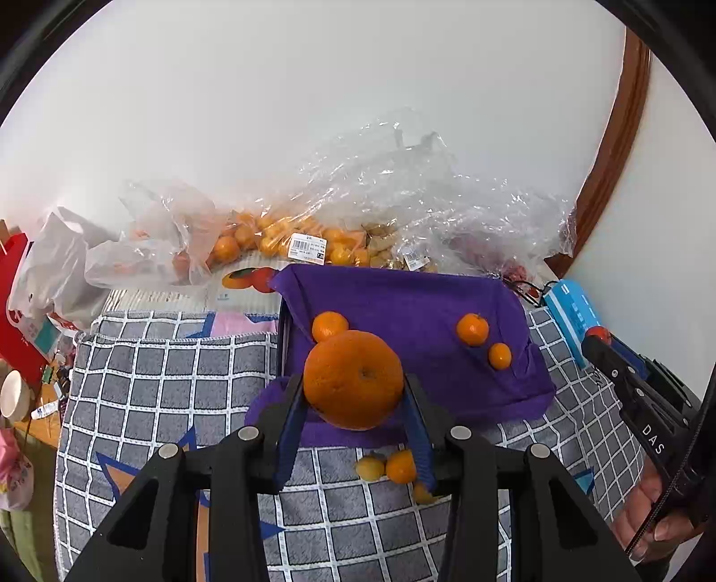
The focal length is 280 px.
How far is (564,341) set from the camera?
1.177 ft

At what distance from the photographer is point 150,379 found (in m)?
0.238

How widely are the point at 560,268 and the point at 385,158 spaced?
0.583m

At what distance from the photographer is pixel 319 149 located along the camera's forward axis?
1.028 feet

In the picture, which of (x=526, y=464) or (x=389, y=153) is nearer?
(x=526, y=464)

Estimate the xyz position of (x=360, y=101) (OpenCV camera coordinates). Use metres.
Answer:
(0.010, -0.304, 0.315)

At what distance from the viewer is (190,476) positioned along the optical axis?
0.197 feet

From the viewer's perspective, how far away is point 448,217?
358mm

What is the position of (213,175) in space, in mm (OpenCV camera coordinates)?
(-222, -215, 359)

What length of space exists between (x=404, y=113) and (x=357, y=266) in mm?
253

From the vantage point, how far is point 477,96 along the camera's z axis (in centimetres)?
30.9

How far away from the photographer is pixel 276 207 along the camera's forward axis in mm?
359

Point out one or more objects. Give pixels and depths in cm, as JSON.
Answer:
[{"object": "checked grey mat", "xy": [156, 381], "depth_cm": 23.8}, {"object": "purple cloth", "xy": [402, 305], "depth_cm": 36.5}]

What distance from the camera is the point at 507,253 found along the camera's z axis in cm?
37.8

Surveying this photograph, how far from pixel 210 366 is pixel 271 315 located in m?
0.099

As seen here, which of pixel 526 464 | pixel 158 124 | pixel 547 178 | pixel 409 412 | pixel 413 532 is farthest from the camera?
pixel 547 178

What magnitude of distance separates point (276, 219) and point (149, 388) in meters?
0.281

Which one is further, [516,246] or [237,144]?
[516,246]
